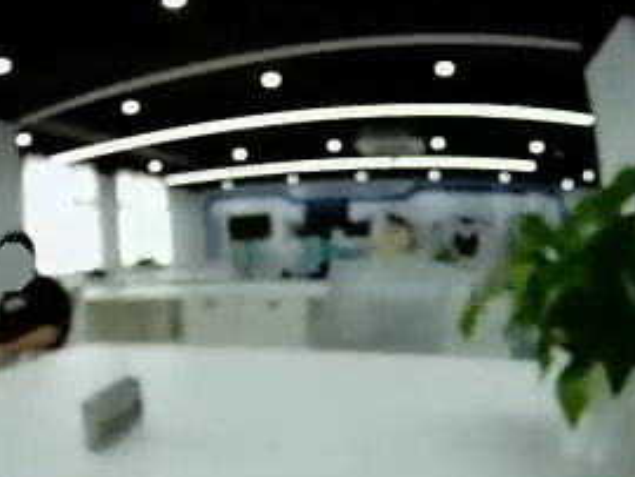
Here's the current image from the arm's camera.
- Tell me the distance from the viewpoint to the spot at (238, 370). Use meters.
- 0.967 m
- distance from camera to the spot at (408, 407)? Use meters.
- 0.730 m
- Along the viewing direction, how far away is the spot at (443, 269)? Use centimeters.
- 174.0 cm
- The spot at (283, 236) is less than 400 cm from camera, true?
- nope
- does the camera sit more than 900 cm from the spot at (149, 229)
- nope
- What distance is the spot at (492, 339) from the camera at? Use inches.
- 85.6 in
